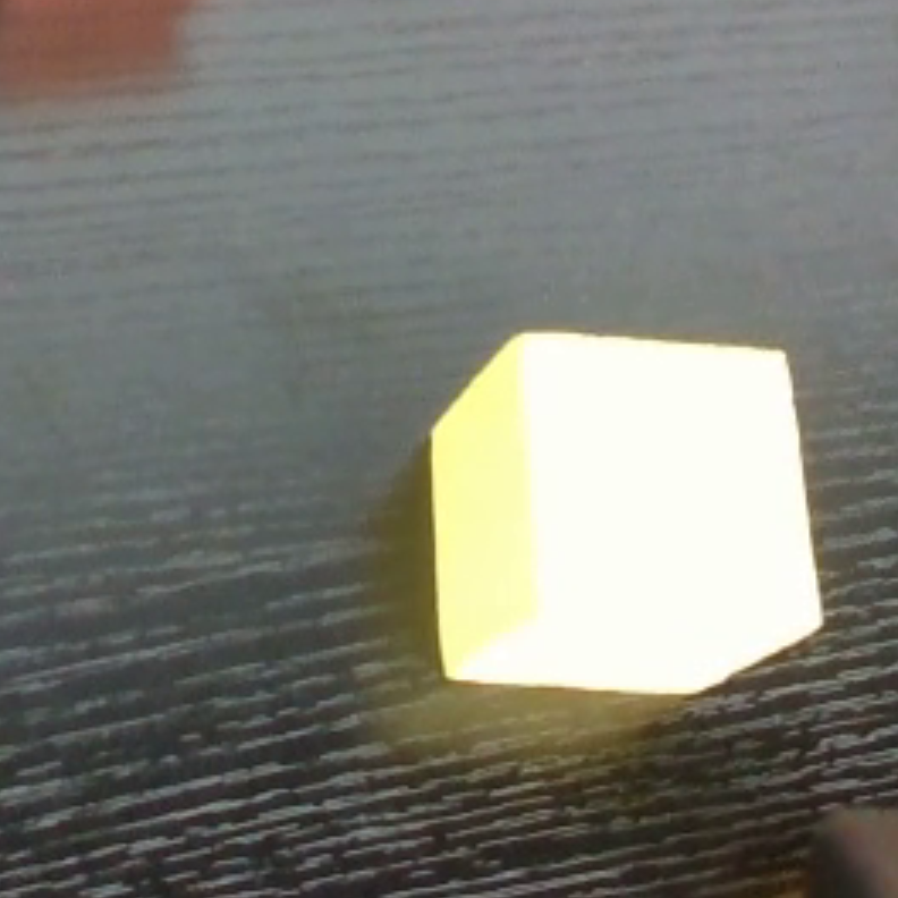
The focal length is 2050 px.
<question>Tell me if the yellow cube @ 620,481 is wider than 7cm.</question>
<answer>nope</answer>
